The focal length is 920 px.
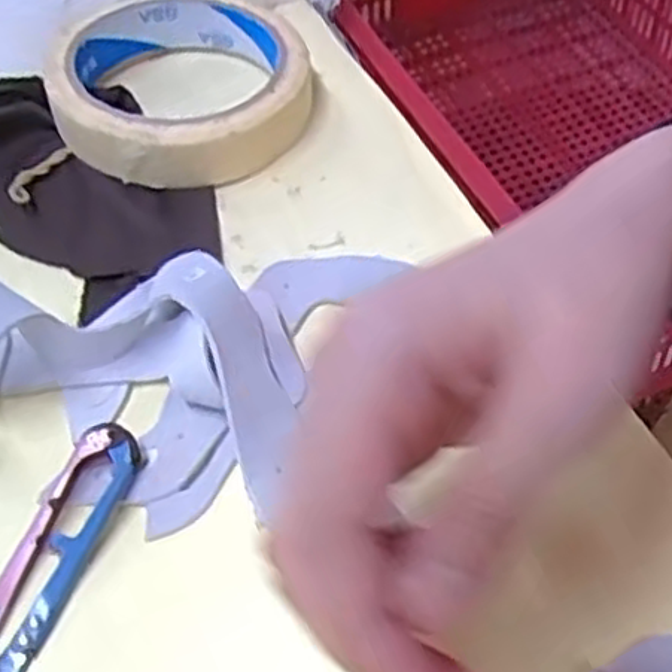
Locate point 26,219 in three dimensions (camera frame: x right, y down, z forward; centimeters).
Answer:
(-11.0, -4.0, 35.3)

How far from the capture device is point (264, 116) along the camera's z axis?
356 millimetres

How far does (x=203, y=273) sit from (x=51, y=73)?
12.5cm

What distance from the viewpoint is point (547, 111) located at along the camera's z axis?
102.4 centimetres

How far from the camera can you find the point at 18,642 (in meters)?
0.24

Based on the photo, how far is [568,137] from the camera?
997mm

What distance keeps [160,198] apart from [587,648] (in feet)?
0.75

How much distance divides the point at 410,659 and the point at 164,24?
1.032ft

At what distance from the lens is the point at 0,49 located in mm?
447

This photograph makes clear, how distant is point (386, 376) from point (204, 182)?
0.672 ft

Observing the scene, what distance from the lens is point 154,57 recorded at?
16.36 inches

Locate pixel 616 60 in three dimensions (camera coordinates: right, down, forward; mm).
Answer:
(320, -309, 1057)

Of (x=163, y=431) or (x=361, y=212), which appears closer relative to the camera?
(x=163, y=431)

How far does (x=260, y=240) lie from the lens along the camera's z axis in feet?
1.14

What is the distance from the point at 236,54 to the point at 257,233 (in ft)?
0.35

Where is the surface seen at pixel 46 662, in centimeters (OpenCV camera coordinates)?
(-7.5, 8.6, 24.0)

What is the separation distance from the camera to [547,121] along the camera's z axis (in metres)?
1.01

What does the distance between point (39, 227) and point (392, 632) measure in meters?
0.24

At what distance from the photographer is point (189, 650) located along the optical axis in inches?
9.62
